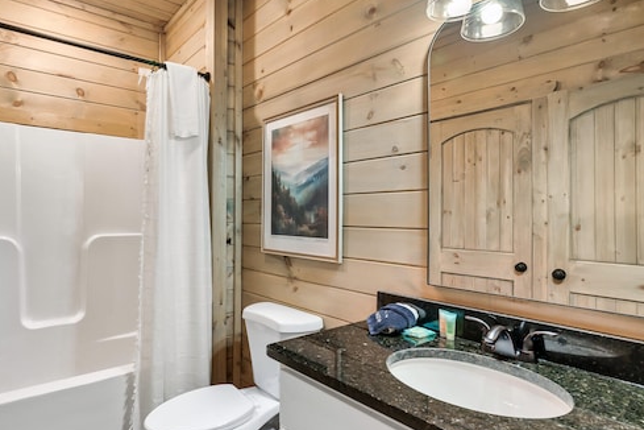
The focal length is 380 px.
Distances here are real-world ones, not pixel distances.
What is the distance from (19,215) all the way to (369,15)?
2.15 meters

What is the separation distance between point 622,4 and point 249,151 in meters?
1.64

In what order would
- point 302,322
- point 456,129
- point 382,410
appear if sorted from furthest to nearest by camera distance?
point 302,322, point 456,129, point 382,410

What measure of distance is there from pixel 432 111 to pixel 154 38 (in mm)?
2453

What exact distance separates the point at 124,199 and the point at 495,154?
2201 mm

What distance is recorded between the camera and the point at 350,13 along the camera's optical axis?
5.21ft

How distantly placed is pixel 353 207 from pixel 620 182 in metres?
0.83

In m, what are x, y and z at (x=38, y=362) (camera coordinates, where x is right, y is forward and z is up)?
(-1.66, 2.05, -0.86)

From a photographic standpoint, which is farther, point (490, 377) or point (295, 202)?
point (295, 202)

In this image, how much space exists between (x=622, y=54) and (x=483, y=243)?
549 millimetres

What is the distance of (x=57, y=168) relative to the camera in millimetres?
2161

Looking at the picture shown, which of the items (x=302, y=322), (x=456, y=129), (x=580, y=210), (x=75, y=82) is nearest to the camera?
(x=580, y=210)

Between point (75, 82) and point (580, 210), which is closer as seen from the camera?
point (580, 210)

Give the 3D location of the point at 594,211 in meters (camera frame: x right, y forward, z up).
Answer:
(0.65, 0.98, 0.01)

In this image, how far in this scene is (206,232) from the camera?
195cm

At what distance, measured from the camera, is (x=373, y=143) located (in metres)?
1.48

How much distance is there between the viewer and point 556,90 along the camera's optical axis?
3.42 feet

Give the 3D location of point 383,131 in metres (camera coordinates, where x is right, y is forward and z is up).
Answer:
(0.22, 1.45, 0.31)

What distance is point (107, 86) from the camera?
2611mm

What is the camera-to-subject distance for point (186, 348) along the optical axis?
6.19 ft

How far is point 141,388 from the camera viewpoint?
5.91 ft

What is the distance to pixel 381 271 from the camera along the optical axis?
4.78 ft

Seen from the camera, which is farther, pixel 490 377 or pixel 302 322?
pixel 302 322
